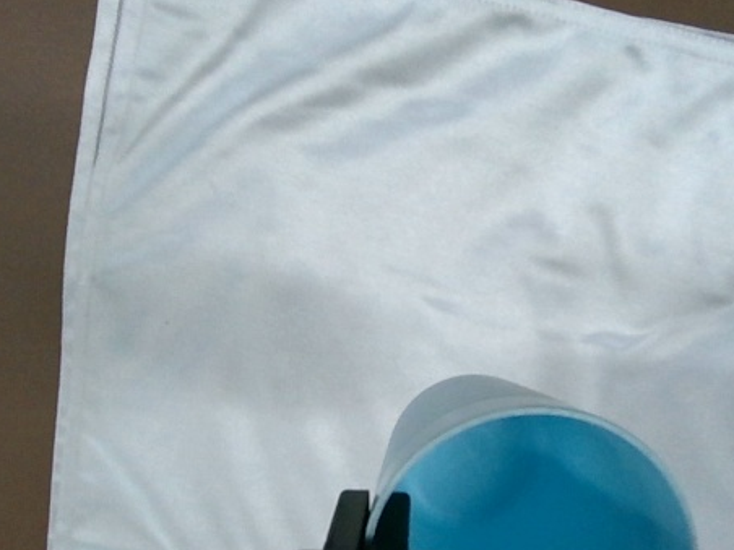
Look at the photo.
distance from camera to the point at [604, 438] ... 186 mm
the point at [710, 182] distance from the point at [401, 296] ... 161 mm
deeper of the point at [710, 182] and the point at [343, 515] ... The point at [710, 182]
